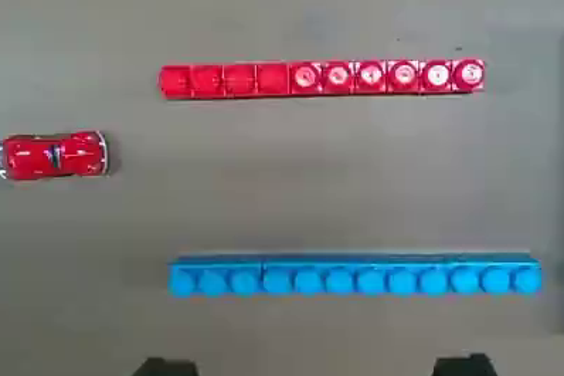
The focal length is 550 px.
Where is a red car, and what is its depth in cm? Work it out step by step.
Position in the image: (23, 158)
Edges: (49, 134), (52, 177)
Size in the image = sqrt((52 - 49)**2 + (177 - 134)**2) = 43 px
True size ~ 4.2 cm
Distance from the camera = focal length * true size / size in the image = 550 * 4.2 / 43 = 53.7 cm
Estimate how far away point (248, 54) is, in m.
0.546
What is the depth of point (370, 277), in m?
0.531
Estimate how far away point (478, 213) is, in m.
0.570
